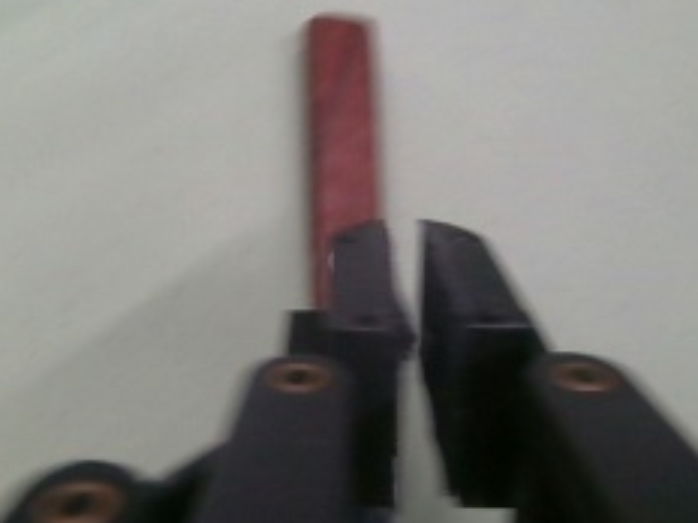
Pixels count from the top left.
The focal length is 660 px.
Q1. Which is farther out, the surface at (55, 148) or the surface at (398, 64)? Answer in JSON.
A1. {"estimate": "surface at (398, 64)"}

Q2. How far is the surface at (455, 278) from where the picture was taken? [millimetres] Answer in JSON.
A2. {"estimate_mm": 89}

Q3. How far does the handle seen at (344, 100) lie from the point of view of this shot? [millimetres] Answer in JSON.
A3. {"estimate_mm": 145}

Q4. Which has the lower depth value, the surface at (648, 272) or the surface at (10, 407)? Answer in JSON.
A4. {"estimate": "surface at (10, 407)"}

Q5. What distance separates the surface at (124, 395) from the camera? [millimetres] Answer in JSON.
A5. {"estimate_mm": 117}

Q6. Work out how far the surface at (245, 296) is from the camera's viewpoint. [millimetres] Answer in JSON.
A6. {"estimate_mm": 129}

